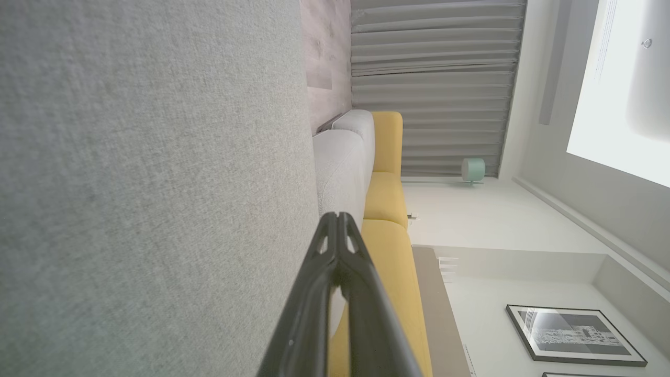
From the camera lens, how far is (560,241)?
6.640ft

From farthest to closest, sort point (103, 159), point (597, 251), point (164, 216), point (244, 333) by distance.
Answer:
point (597, 251) > point (244, 333) > point (164, 216) > point (103, 159)

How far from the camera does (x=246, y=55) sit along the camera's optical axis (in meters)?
0.189

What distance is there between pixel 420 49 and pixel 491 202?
2.029 meters

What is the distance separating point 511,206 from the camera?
267.6 cm

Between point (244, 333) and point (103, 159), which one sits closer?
point (103, 159)

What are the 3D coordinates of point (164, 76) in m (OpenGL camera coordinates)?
(-0.083, 0.061, -0.121)

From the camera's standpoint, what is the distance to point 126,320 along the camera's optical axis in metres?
0.108

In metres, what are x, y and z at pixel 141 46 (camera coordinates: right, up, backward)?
(-0.086, 0.069, -0.109)

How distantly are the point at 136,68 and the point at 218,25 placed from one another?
0.240 feet

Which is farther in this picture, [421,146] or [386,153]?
[421,146]

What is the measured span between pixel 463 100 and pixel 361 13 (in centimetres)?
167.5

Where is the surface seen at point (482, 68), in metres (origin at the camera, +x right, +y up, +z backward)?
(1.808, 1.626, -3.082)

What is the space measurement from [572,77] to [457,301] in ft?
8.434

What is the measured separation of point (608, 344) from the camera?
1.395 meters

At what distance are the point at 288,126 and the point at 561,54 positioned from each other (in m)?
3.699

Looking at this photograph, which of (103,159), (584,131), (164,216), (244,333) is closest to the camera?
(103,159)

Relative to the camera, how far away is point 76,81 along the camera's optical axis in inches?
3.41

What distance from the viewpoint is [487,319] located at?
1653 mm

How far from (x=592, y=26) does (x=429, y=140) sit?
6.120 ft

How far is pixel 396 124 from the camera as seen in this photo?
277.8 centimetres

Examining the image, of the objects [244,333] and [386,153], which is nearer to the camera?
[244,333]

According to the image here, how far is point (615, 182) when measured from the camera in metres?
2.013
